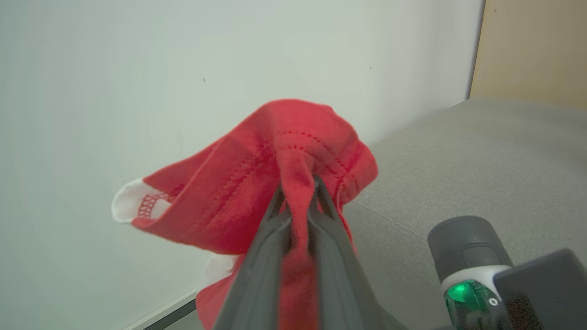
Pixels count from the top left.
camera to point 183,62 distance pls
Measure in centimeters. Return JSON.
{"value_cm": 50.7}

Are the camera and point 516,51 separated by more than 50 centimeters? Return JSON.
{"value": true}

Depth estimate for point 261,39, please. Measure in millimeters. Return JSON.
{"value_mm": 591}

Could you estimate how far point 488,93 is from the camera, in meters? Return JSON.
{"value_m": 1.048}

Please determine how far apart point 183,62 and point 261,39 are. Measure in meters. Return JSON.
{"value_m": 0.195}

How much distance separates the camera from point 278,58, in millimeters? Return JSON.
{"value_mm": 631}

